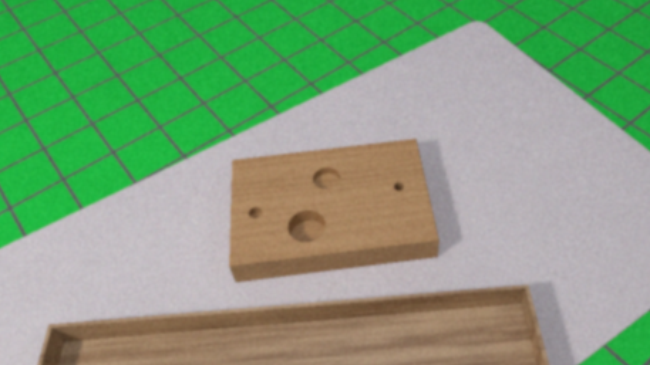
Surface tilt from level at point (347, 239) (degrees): 0°
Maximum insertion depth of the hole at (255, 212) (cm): 0.5cm
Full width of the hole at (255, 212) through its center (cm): 0.7cm
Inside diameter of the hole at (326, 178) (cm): 1.5cm
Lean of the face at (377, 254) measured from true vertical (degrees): 1°
